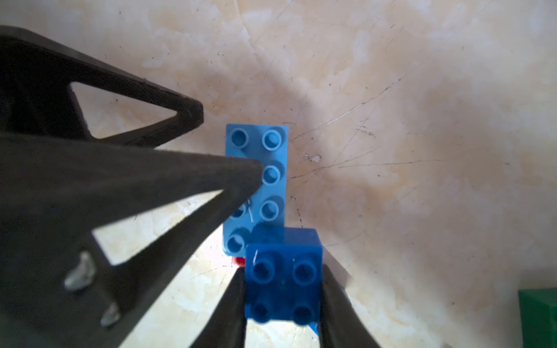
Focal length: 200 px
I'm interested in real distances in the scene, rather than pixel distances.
Q1. What distance is there between the spot at (306,213) and the spot at (433,75)? Tell me briefly.
A1. ~0.146 m

Q2. What distance is there between the spot at (175,309) and the spot at (487,133)? Tell me briefly.
A2. ~0.283 m

Q3. What distance is there between the spot at (238,163) and the spot at (334,325)? Tell me briefly.
A3. ~0.064 m

Q4. Figure out whether the spot at (238,163) or the spot at (433,75) is nearer the camera. Tell me briefly.
A4. The spot at (238,163), I think.

Q5. Depth check: which is nearer the camera, the spot at (175,309) or the spot at (334,325)? Answer in a sentence.
A5. That's the spot at (334,325).

Q6. What is the distance between the camera and the spot at (306,213)? Answer in a sentence.
A6. I'd estimate 0.158 m.

Q7. If I'm looking through this camera, how far away is the spot at (317,40)? Answer in a sentence.
A7. It's 0.162 m away.

Q8. depth from camera for the spot at (487,133)
Tell me briefly.
A8. 0.154 m.

